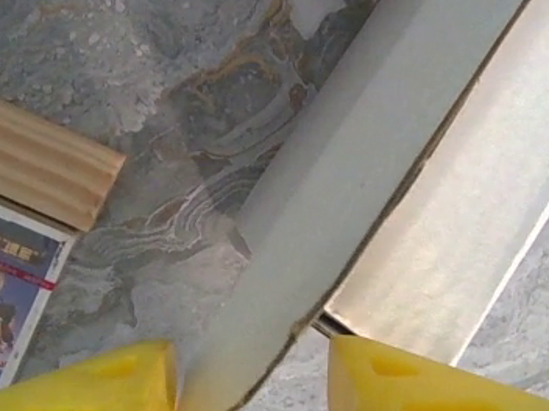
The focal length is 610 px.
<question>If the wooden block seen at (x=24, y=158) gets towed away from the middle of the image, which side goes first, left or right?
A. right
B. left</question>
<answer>B</answer>
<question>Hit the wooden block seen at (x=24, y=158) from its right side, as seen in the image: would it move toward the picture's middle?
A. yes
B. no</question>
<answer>B</answer>
